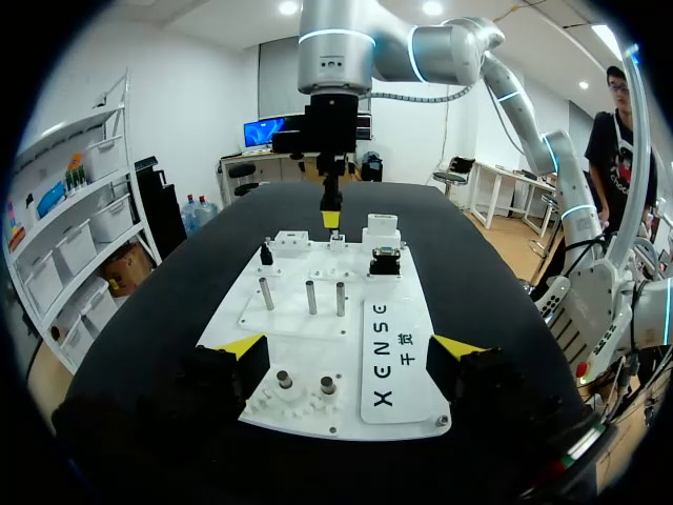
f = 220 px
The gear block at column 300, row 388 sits 13 centimetres from the camera.
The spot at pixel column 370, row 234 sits 34 centimetres from the camera.
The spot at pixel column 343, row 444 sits 12 centimetres from the camera.
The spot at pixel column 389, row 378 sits 17 centimetres from the camera.
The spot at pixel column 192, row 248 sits 38 centimetres from the camera.
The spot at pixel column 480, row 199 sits 263 centimetres from the camera.
